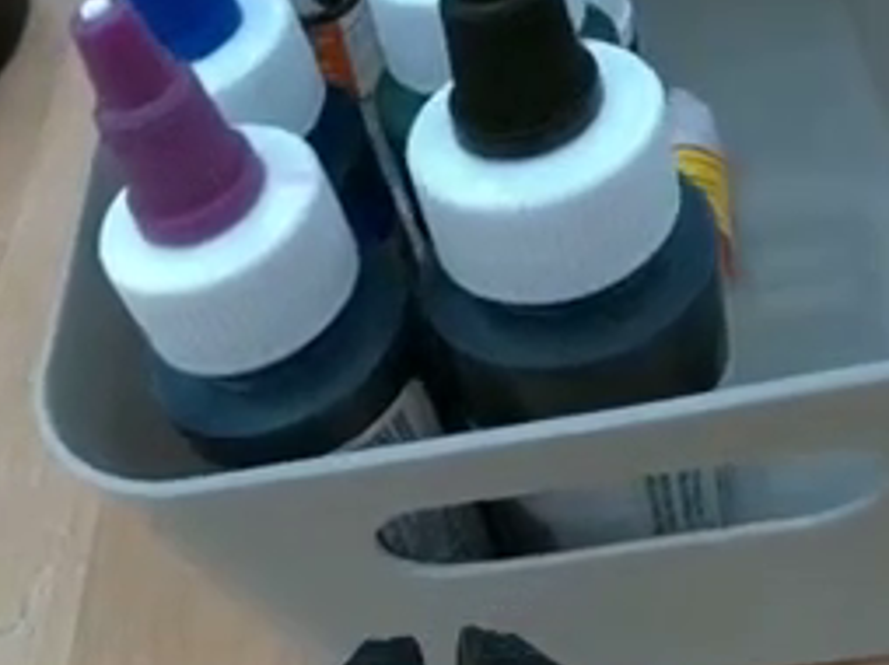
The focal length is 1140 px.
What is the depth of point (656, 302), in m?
0.124
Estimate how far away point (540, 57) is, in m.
0.109
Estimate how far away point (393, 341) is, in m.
0.136
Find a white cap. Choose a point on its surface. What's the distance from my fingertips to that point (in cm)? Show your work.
Where the fingertips would meet: pixel (429, 663), depth ~ 11.0 cm
White cap: pixel (232, 299), depth ~ 12.4 cm
Ahead = object depth - fingertip depth = 12.4 - 11.0 = 1.4 cm
Right of the fingertips ~ -2.0 cm
Down from the fingertips ~ -3.7 cm
Total distance = sqrt(ahead**2 + right**2 + down**2) = sqrt(1.4**2 + (-2.0)**2 + (-3.7)**2) = 4.4 cm
